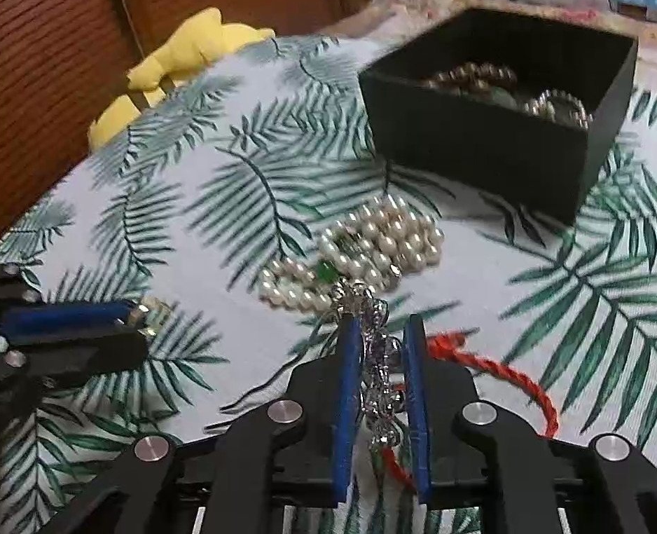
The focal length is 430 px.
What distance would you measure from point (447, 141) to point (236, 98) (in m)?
0.234

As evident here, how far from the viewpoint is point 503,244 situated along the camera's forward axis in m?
0.191

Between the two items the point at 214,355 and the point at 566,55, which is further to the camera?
the point at 566,55

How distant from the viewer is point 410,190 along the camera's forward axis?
23.1 cm

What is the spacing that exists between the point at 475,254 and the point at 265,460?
0.493ft

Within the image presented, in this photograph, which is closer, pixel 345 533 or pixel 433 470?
pixel 433 470

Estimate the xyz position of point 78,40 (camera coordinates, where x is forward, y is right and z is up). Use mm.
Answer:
(758, -585, 483)

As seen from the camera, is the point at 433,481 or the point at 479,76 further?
the point at 479,76

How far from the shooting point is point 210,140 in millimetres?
327

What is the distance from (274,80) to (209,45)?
1.302 ft

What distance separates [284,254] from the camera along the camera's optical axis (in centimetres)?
22.4

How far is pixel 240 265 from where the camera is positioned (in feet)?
0.743

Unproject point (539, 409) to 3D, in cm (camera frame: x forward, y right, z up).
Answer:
(13.9, 7.5, -5.4)

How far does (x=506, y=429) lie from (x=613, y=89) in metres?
0.176

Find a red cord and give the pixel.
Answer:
[512, 378]

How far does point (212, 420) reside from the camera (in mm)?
173

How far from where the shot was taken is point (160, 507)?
0.062 m

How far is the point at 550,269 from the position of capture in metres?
0.175
